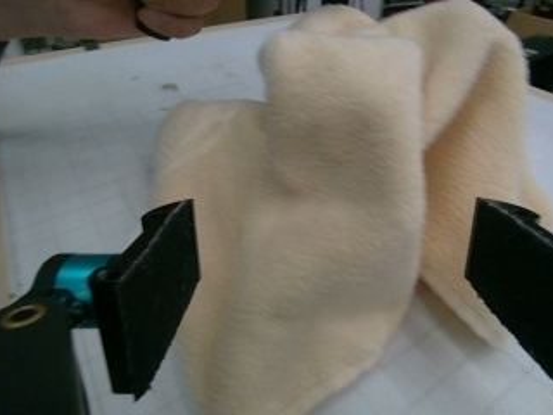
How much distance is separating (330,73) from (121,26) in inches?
6.95

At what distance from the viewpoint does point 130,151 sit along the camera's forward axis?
1.047 ft

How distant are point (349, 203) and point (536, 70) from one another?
66.74 inches

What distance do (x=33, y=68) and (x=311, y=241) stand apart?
490mm

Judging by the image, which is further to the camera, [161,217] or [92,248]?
[92,248]

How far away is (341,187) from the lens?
147 mm

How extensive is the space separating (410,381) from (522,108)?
0.137 metres

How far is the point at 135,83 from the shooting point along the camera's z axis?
0.433 metres

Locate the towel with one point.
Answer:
[334, 173]

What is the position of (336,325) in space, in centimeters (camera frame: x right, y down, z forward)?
(2.5, 4.9, 15.6)

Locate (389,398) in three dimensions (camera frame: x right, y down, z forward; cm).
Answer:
(4.9, 8.3, 16.0)

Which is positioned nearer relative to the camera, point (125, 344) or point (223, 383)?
point (125, 344)

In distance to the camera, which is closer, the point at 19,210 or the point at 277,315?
the point at 277,315

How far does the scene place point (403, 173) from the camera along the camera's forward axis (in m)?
0.140

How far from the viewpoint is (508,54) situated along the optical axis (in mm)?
165

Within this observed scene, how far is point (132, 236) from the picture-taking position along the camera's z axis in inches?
9.45

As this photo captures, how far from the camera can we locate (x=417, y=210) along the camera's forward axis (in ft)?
0.472

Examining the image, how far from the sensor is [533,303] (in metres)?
0.078
